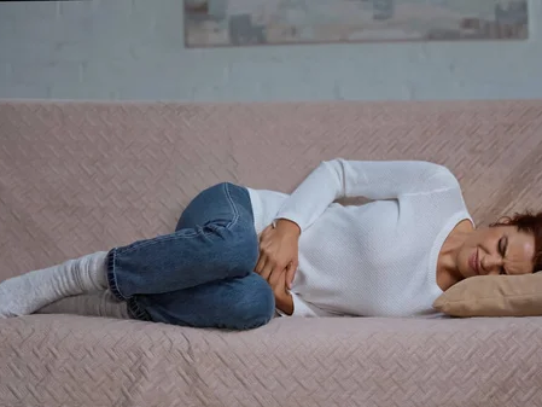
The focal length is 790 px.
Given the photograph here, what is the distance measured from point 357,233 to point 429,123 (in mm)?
407

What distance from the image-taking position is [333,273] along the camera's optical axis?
1685mm

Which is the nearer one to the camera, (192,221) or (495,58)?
(192,221)

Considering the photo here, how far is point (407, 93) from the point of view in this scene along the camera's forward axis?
2.45 metres

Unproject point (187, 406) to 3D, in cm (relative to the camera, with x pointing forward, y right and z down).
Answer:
(135, -14, 35)

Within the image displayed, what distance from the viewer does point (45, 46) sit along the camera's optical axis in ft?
8.27

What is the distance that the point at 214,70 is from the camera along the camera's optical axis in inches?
97.3

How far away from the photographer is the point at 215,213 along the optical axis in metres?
1.62

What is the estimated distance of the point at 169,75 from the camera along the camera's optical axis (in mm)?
2481

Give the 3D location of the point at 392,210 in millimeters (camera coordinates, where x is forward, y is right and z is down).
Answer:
(1754, 272, 16)

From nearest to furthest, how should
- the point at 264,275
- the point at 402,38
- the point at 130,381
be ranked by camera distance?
the point at 130,381 → the point at 264,275 → the point at 402,38

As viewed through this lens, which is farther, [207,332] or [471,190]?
[471,190]

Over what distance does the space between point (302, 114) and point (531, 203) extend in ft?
1.96

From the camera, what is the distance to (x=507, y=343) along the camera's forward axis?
53.8 inches

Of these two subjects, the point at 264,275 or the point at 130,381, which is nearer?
the point at 130,381

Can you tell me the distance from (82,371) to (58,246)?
550 mm

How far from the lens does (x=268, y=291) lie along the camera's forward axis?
1513mm

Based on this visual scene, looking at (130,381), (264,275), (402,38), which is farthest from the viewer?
(402,38)

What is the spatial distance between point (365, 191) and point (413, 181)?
12 cm

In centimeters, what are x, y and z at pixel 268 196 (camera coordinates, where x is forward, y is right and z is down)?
(183, -1, -2)

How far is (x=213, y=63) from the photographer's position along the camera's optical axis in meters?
2.47

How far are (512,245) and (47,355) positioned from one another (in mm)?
937

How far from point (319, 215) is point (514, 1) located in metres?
1.08
